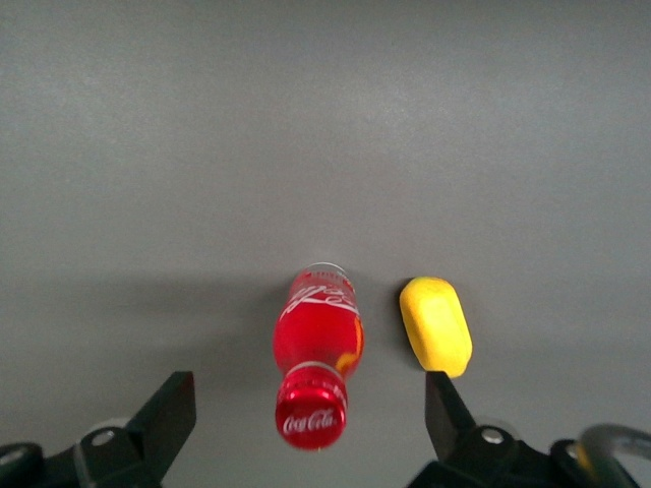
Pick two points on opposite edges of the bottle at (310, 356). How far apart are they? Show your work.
True span ≈ 4.4 cm
Edge pixels: (275, 356), (360, 356)
Span in the image = 360 - 275 = 85 px
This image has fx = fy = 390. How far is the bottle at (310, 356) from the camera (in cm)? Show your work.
Depth = focal length × true span / span in the image = 390 × 4.4 / 85 = 20.2 cm
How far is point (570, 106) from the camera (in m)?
0.311
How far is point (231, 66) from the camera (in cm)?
30.4
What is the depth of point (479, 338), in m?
0.335
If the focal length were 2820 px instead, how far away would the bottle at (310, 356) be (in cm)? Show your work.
Depth = focal length × true span / span in the image = 2820 × 4.4 / 85 = 146.0 cm
